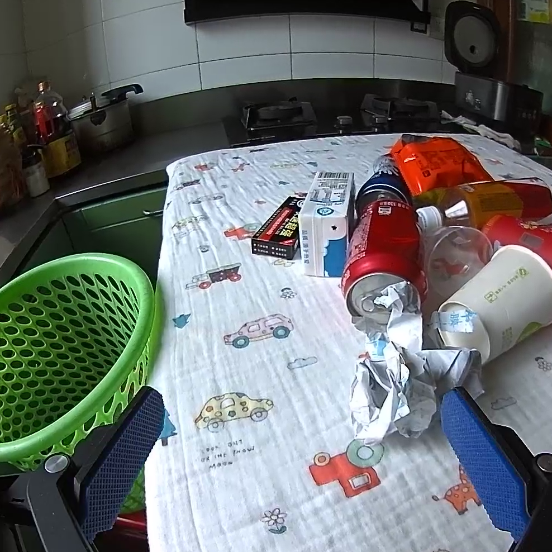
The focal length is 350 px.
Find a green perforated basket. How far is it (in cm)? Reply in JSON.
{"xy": [49, 361], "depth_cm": 37.1}
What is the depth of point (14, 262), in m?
0.451
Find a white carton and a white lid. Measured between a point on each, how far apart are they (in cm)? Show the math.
White carton: at (326, 215), depth ≈ 27.8 cm
White lid: at (428, 215), depth ≈ 32.3 cm
Difference in the image plane ≈ 10.7 cm
Depth difference = 32.3 - 27.8 = 4.5 cm
Total distance = √(difference in the image plane² + depth difference²) = √(10.7² + 4.5²) = 11.6 cm
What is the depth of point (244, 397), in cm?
21.9
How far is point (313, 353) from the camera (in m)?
0.248
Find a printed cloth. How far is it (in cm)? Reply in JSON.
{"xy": [288, 533], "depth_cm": 14.7}
